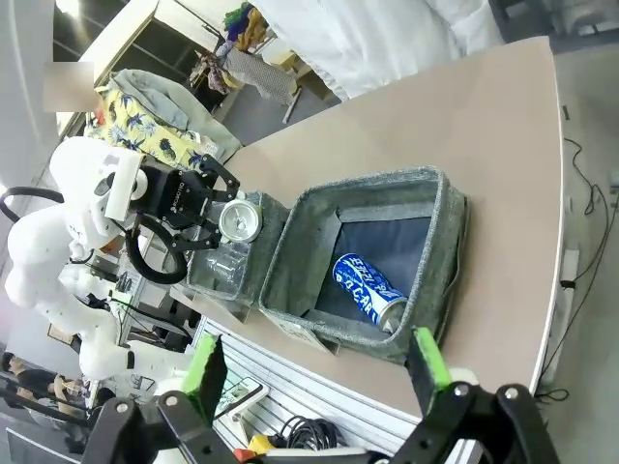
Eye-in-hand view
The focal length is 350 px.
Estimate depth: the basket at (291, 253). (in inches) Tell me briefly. Approximately 23.0 inches.
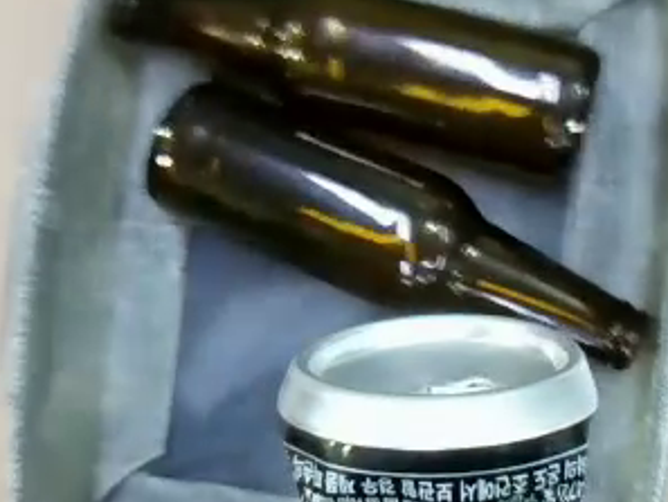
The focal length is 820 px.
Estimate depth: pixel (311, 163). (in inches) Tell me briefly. Approximately 12.0 inches.
